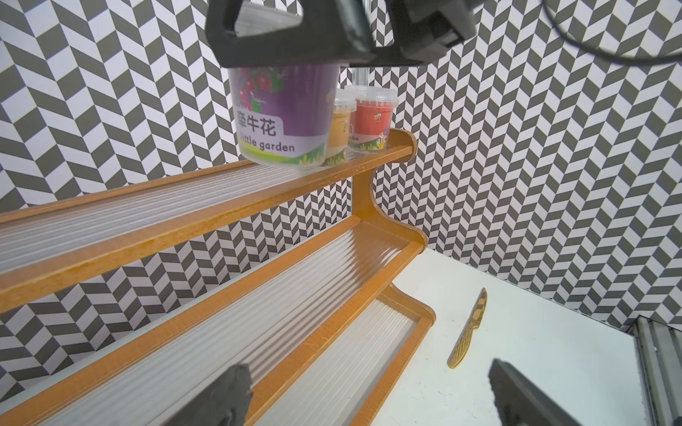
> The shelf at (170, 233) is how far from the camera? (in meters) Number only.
0.151
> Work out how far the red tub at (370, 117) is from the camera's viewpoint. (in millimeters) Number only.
291
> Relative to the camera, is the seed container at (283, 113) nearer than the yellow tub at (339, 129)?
Yes
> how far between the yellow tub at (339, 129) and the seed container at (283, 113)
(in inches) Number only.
4.9
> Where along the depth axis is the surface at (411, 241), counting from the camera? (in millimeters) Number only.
387
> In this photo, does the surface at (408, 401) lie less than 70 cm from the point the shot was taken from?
Yes
